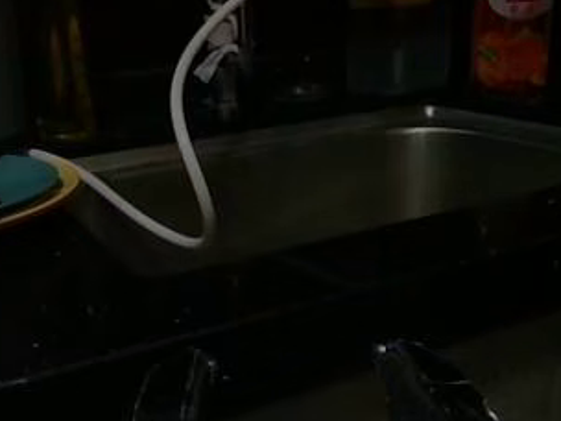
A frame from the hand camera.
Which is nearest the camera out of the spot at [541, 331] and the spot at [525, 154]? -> spot at [541, 331]
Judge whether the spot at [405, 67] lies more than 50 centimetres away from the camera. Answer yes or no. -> yes
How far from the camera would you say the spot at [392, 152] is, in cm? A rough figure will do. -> 91
